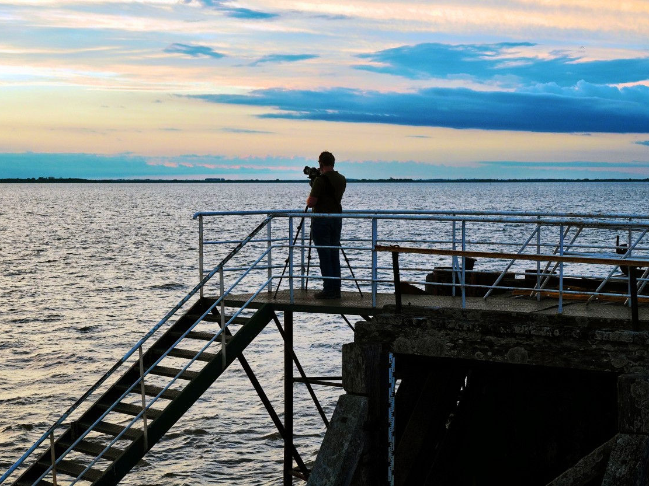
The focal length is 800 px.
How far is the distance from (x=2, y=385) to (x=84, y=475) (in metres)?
12.6

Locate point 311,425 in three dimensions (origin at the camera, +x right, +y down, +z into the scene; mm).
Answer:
(-282, 3820, 16796)

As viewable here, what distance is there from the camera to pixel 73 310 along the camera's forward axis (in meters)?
29.3

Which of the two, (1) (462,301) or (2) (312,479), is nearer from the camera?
(2) (312,479)

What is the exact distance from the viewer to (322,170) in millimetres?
9992

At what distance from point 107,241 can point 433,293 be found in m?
52.2

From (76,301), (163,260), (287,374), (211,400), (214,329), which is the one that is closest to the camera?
(287,374)

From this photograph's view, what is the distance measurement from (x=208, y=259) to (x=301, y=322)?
1844 cm

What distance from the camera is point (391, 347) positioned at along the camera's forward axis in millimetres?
7847

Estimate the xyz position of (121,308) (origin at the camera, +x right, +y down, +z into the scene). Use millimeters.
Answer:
(-7485, 2416, 29558)

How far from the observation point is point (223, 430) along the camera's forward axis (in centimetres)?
1688

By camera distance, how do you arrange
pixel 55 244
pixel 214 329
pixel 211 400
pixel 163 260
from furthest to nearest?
pixel 55 244 > pixel 163 260 > pixel 214 329 > pixel 211 400

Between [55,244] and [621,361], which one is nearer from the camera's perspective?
[621,361]

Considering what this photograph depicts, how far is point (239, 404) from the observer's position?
18.6 m

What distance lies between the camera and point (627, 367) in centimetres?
692

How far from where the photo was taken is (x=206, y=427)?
1702cm

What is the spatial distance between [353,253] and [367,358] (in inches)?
1481

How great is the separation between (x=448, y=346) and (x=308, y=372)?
1250 cm

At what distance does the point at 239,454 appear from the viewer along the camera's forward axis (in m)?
15.6

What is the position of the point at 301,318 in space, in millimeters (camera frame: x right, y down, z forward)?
(-766, 2532, 26919)

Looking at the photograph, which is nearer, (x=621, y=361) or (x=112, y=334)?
(x=621, y=361)

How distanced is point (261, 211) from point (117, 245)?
4655 cm

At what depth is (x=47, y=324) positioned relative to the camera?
1060 inches
